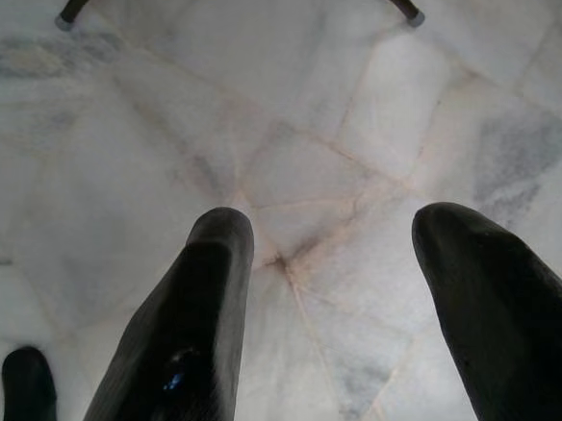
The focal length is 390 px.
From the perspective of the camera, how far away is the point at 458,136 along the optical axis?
0.685m

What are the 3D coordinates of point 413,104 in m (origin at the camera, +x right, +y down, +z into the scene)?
(0.235, -0.188, 0.683)

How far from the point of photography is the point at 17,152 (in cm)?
64.3

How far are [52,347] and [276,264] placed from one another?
0.386 metres

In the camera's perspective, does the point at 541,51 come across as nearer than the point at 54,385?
No

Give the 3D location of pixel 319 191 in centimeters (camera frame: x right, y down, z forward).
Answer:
(6.6, -3.1, 66.4)

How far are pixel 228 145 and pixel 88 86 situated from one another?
0.865 ft

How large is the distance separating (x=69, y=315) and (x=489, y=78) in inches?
32.85

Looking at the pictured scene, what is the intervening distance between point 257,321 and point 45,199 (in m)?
0.408

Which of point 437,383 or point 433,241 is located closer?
point 433,241

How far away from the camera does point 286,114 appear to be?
2.193ft

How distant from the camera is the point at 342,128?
2.207 feet

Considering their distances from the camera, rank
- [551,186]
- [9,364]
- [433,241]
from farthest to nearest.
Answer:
[551,186]
[9,364]
[433,241]

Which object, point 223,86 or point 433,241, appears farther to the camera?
point 223,86

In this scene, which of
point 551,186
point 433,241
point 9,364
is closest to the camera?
point 433,241

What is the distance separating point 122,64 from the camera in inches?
25.99

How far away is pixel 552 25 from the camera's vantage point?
72.2 cm

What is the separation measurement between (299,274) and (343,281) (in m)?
0.074

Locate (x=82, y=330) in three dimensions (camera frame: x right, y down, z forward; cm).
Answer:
(-32.3, 19.5, 62.9)

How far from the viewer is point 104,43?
0.661 meters

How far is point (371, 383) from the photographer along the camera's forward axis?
650mm

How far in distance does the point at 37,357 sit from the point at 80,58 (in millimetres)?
501

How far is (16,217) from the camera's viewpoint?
24.99 inches
